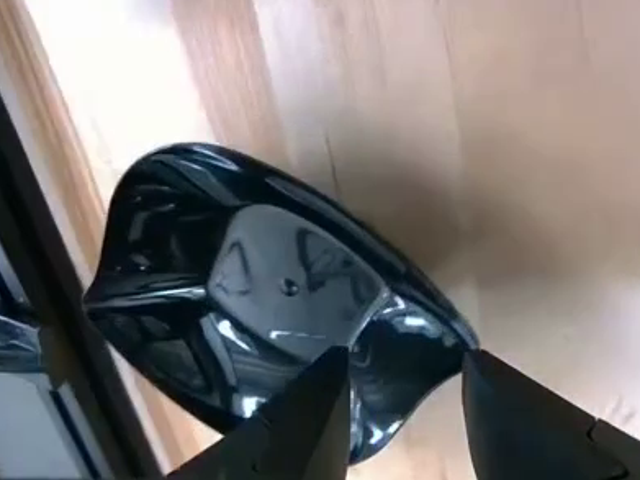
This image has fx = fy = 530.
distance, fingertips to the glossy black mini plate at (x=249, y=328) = 1.7 inches
